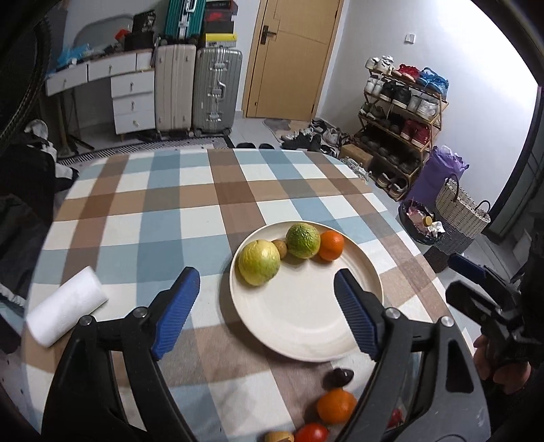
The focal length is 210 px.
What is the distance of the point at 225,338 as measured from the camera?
190 millimetres

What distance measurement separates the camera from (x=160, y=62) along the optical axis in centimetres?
104.9

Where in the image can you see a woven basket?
[459,207]

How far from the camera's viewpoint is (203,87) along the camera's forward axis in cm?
131.6

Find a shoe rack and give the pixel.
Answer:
(401, 112)

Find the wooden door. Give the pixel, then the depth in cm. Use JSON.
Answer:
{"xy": [289, 58], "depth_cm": 178.2}

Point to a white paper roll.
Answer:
(66, 305)

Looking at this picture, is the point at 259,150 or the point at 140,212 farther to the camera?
the point at 259,150

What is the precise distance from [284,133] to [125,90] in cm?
149.8

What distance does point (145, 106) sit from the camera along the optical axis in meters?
1.242

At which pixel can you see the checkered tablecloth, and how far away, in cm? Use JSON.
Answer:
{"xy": [163, 218], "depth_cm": 29.8}

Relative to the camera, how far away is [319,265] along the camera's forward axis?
280mm

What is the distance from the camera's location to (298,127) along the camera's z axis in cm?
219.7

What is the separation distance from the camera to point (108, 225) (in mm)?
262

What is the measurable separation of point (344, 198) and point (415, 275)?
8.69 inches

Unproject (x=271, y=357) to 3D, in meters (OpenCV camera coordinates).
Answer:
(0.005, 0.152, 0.181)

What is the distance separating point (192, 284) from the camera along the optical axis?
10.4cm

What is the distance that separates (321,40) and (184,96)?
1.665 meters

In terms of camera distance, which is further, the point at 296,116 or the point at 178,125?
the point at 296,116

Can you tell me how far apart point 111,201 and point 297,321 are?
0.357 meters

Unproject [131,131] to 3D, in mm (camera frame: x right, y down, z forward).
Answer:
(-1088, -656, 1330)

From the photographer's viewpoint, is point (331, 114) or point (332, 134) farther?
point (331, 114)
